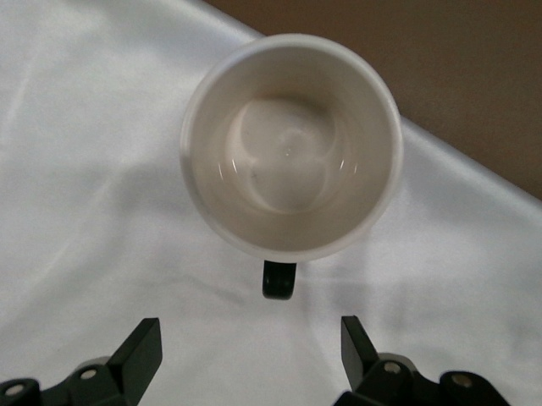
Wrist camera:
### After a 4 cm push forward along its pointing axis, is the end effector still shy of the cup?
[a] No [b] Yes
b

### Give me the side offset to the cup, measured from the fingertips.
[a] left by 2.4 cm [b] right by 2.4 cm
b

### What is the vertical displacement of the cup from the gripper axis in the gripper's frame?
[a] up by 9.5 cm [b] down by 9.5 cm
a

